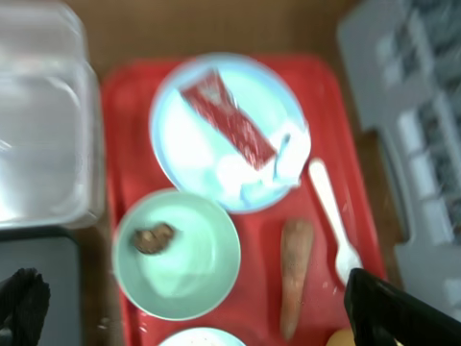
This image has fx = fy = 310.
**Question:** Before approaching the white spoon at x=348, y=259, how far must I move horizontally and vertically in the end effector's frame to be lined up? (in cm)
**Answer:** Right 17.8 centimeters, down 17.7 centimeters

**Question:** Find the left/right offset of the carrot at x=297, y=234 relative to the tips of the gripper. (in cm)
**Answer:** Right 10.9 centimeters

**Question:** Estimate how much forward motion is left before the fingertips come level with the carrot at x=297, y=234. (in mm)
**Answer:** Approx. 201 millimeters

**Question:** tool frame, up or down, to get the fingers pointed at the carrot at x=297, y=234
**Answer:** Down

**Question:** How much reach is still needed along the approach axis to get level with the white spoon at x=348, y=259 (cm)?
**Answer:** Approx. 21.1 centimeters

